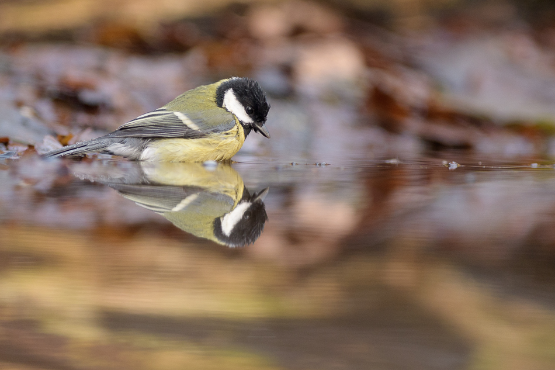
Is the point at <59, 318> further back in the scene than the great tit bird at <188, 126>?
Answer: No
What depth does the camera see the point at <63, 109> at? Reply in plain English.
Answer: From the look of it, the point at <63, 109> is 621 millimeters from the camera.
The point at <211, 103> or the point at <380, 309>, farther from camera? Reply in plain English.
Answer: Comparing the point at <211, 103> with the point at <380, 309>, the object at greater depth is the point at <211, 103>.
